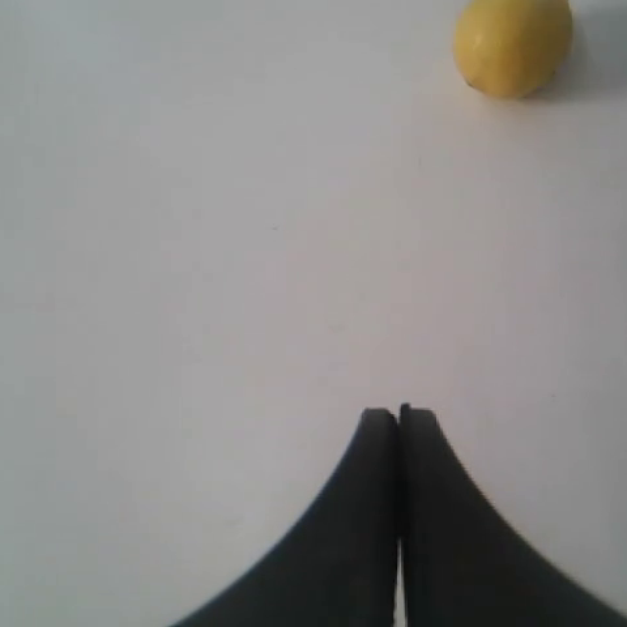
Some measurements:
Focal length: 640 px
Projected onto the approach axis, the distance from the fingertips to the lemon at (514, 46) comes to 23.7 cm.
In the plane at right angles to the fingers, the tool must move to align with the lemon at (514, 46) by 6.0 cm to the right and 7.0 cm up.
